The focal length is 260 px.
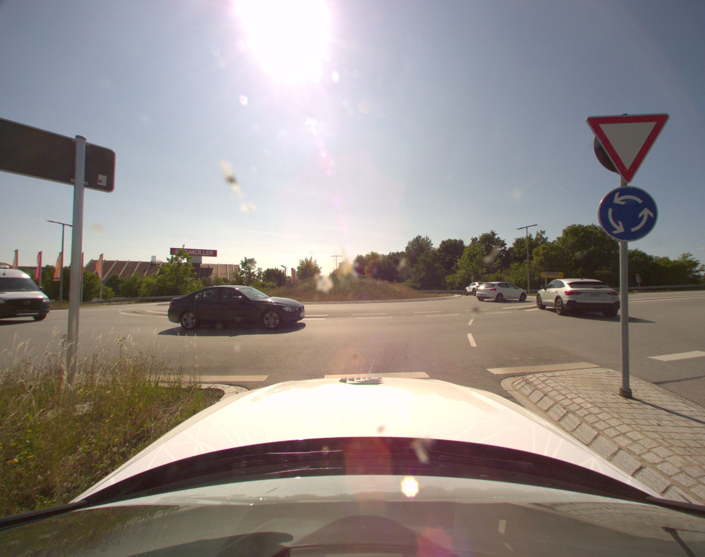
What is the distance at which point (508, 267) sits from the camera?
5615cm

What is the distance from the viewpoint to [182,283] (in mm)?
45587

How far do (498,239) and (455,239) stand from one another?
9798 mm

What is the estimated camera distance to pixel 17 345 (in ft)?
22.4

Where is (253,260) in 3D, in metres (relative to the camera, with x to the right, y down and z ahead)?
(-24.46, -3.82, 61.82)

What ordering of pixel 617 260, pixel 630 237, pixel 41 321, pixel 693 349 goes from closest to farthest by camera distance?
1. pixel 630 237
2. pixel 693 349
3. pixel 41 321
4. pixel 617 260

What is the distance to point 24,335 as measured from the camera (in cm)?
851

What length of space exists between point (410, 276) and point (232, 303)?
61023mm

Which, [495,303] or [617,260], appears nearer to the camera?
[495,303]

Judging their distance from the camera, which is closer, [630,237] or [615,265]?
[630,237]

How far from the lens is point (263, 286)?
6284 cm

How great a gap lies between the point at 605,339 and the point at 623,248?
209ft

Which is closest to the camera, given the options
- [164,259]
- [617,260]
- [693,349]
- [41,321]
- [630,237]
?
[630,237]

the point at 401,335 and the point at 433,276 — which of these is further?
the point at 433,276

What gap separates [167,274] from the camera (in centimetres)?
4548

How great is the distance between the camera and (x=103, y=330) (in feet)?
30.2

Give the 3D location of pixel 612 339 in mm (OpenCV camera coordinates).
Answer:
(6075, 1473, 6283)

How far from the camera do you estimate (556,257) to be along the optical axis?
140 feet

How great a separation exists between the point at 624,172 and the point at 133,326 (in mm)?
13556

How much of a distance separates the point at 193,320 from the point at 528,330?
10.4 meters

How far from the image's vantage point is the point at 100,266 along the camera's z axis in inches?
1554

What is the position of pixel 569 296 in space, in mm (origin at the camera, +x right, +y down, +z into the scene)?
(8438, 745, 10467)

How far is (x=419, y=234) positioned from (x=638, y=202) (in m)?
74.5
